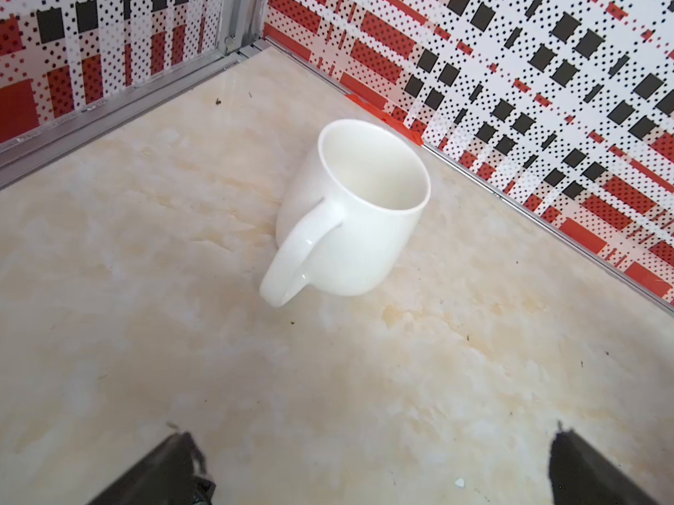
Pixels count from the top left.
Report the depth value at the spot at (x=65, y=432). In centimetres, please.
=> around 18 centimetres
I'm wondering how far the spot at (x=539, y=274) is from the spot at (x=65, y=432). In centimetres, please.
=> around 40 centimetres
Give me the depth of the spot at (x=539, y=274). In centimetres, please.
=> around 39 centimetres
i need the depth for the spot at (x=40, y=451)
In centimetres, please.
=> around 18 centimetres
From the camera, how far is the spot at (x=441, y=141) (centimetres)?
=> around 50 centimetres
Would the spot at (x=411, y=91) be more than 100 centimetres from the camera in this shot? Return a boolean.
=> false
